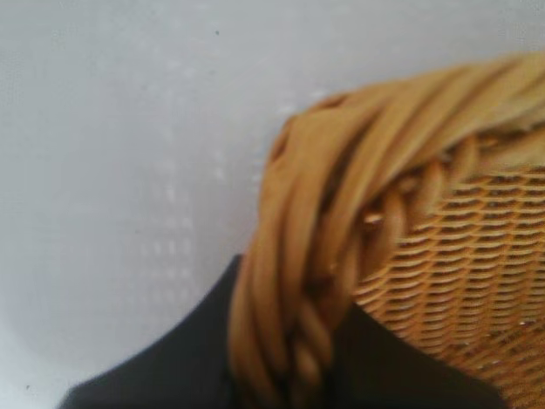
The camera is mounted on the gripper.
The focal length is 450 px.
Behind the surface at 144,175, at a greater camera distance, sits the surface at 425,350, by 0.060 m.
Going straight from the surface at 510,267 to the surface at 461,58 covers 0.092 m.
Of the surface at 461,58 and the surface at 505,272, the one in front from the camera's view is the surface at 461,58.
